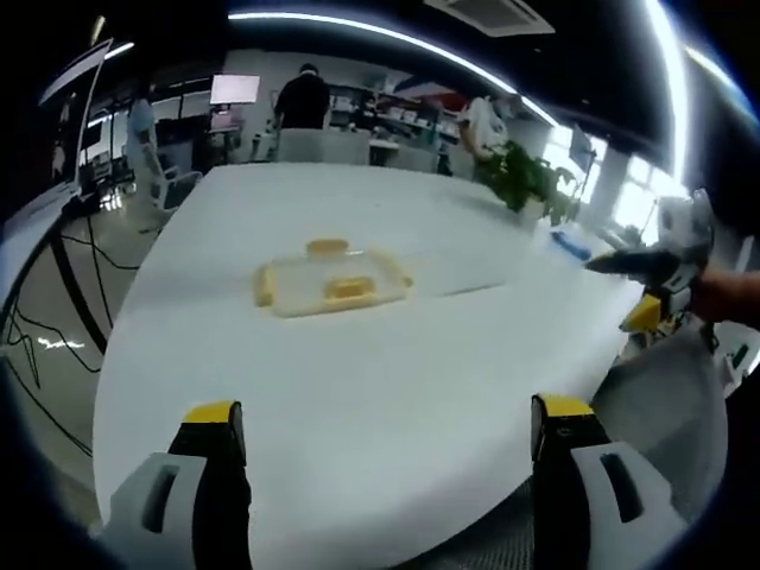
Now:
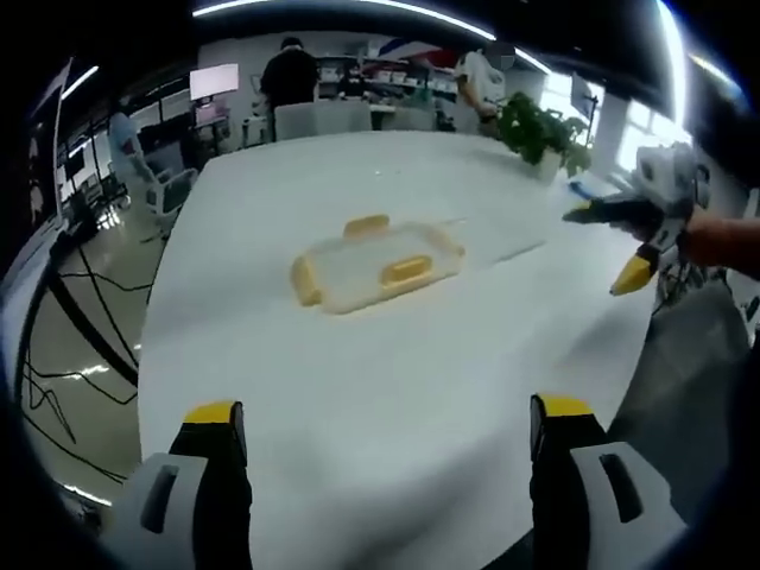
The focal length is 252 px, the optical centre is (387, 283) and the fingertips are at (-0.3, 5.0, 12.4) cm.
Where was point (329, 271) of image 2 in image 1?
[285, 280]
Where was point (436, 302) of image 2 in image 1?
[379, 321]
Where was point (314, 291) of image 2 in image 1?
[266, 294]
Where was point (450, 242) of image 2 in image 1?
[400, 271]
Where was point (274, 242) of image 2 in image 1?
[248, 250]
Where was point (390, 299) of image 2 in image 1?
[335, 312]
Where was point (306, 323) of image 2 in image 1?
[254, 322]
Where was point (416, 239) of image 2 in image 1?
[369, 264]
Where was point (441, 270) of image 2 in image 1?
[385, 293]
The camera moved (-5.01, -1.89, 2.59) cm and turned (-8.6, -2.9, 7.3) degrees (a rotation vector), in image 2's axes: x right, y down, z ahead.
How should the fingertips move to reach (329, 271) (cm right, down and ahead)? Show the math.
Match in image 1: (285, 280)
Lens distortion: too large to triangulate
Depth by eye ≈ 27.8 cm
Right of the camera = (x - centre x) * depth / focal length = (329 - 387) * 27.8 / 252 = -6.4 cm
Down from the camera = (y - centre y) * depth / focal length = (271 - 283) * 27.8 / 252 = -1.3 cm
Offset = (right, down, depth) - fingertips = (-6.4, -1.3, 27.8) - (-0.3, 5.0, 12.4) = (-6.1, -6.3, 15.4) cm
Between the fingers? no
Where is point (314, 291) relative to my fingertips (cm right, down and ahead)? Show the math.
Match in image 1: (266, 294)
Lens distortion: too large to triangulate
Depth by eye ≈ 24.1 cm
Right of the camera ≈ -7.2 cm
Down from the camera ≈ 0.8 cm
Offset = (right, down, depth) - fingertips = (-7.2, 0.8, 24.1) - (-0.3, 5.0, 12.4) = (-6.9, -4.2, 11.7) cm
Between the fingers? no
